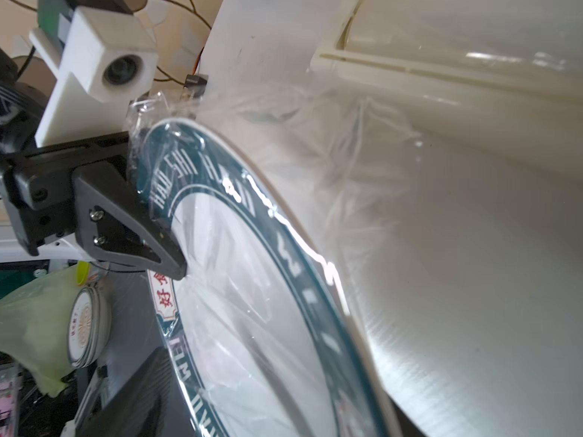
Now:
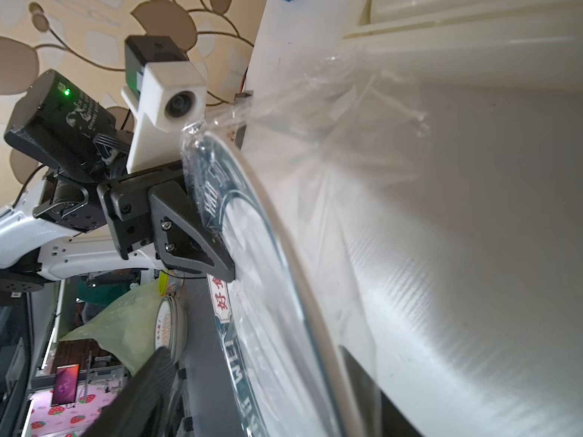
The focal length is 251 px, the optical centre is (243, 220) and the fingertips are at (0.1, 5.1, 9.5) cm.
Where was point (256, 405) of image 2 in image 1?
[209, 403]
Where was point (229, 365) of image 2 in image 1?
[174, 363]
